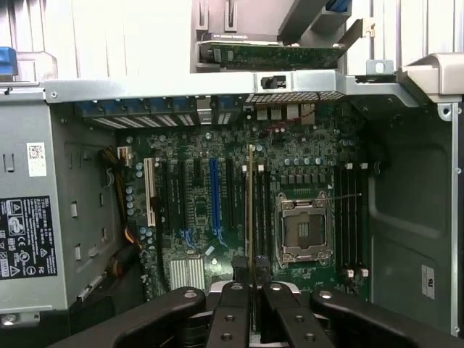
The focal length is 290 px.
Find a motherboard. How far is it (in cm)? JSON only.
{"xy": [268, 185], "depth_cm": 37.5}
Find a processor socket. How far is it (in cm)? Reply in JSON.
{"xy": [305, 219], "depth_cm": 38.0}
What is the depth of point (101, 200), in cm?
30.9
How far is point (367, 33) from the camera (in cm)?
27.2
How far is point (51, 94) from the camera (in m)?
0.211
